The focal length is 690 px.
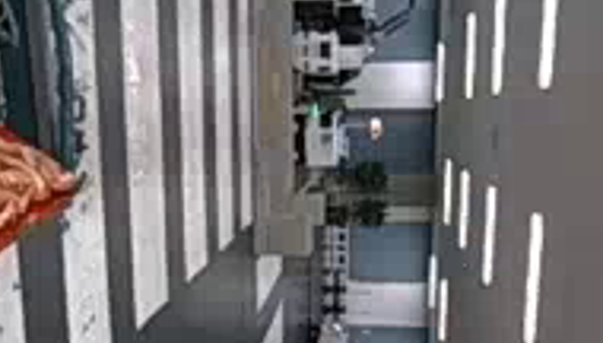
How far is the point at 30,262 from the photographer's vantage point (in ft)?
7.324

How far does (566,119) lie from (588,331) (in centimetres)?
177.8

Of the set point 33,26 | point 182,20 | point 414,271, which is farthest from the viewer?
point 414,271

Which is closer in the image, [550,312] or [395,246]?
[550,312]

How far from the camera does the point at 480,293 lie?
905.1 centimetres

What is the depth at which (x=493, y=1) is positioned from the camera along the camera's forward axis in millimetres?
9137

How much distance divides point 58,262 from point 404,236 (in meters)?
10.533

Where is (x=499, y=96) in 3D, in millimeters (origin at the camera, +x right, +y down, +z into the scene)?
(2395, -879, 8594)

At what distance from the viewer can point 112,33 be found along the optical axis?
3.017m

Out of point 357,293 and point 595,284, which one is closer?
point 595,284

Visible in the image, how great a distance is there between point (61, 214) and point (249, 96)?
4088 mm

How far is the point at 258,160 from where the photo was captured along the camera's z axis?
683.6 cm

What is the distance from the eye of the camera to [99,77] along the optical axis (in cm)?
287.1

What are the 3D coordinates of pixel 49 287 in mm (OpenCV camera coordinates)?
(-891, 410, 2364)

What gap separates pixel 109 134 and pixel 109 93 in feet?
0.578

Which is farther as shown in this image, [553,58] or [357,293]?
[357,293]

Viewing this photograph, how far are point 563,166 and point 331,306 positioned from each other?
763.9cm

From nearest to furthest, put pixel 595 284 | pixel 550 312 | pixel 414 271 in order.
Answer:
1. pixel 595 284
2. pixel 550 312
3. pixel 414 271

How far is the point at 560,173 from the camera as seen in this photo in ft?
19.172

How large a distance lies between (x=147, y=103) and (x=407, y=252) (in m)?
9.646

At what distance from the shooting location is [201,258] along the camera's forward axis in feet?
14.984

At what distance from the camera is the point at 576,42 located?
5.593 m

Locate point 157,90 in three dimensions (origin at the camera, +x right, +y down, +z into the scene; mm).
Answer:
(-752, -412, 3614)
